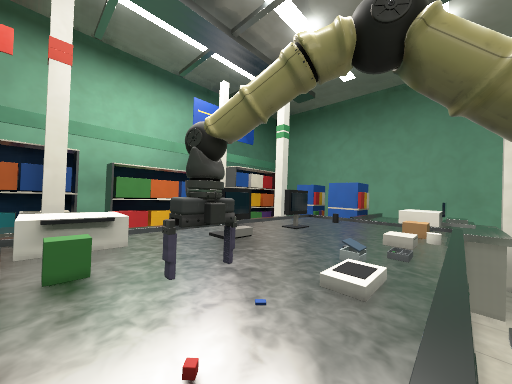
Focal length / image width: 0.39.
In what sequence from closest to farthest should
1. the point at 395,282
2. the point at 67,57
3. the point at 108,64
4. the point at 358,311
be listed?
the point at 358,311, the point at 395,282, the point at 67,57, the point at 108,64

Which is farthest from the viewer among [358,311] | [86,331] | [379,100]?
[379,100]

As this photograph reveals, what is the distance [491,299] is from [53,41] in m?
5.445

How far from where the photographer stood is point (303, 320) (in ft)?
1.877

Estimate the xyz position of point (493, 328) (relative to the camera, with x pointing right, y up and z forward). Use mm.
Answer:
(2306, -1325, 2059)

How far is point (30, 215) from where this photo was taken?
1.134 meters

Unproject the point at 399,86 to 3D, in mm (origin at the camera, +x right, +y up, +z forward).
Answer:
(3603, 2649, 5324)

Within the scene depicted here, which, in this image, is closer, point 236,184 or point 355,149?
point 236,184

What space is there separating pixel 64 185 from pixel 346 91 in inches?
247.63

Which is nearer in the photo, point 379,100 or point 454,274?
point 454,274

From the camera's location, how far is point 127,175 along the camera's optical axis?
344.6cm

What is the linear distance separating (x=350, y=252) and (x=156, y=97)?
17.502ft

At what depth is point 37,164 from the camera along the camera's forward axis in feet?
7.948

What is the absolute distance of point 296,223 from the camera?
7.430 feet

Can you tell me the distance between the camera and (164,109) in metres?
5.038

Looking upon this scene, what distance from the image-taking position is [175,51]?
4.363 m

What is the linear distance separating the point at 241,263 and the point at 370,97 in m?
6.433

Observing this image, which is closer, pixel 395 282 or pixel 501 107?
pixel 501 107

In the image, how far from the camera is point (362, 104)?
19.424ft

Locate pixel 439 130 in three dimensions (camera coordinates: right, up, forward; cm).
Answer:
(412.2, 138.2, 476.3)

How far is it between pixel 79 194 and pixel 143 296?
14.423 feet

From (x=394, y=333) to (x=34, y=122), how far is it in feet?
13.782

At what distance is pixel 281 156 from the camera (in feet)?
14.192
